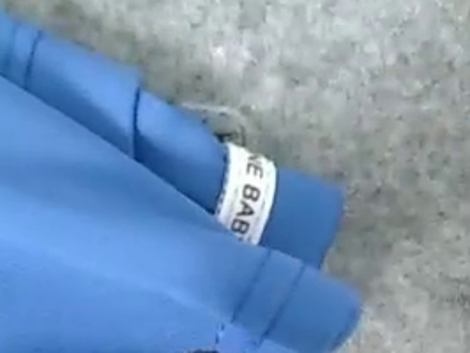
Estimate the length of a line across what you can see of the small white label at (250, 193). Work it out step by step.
Actual size ≈ 1.1 cm
Edges: (222, 190), (275, 197)
Apparent size = √((275 - 222)² + (197 - 190)²) = 53 px
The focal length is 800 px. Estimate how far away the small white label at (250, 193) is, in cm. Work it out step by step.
Depth = focal length · actual size / apparent size = 800 · 1.1 / 53 = 16.6 cm
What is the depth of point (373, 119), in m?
0.167
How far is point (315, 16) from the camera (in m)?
0.162
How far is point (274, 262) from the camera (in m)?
0.141
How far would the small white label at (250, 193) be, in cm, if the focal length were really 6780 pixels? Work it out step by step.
Depth = focal length · actual size / apparent size = 6780 · 1.1 / 53 = 140.7 cm
